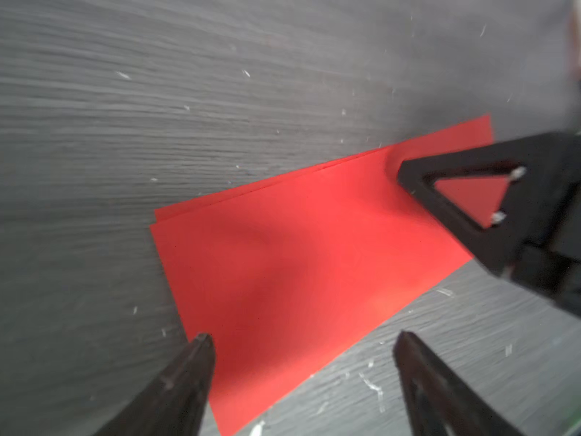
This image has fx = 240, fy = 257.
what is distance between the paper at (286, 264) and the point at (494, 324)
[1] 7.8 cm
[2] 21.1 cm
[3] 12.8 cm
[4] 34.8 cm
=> [2]
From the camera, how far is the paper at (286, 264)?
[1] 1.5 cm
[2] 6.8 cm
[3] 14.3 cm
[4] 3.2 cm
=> [3]
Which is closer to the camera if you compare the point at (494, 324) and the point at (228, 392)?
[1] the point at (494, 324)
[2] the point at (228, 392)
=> [2]
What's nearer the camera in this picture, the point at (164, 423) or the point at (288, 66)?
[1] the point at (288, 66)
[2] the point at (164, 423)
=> [2]
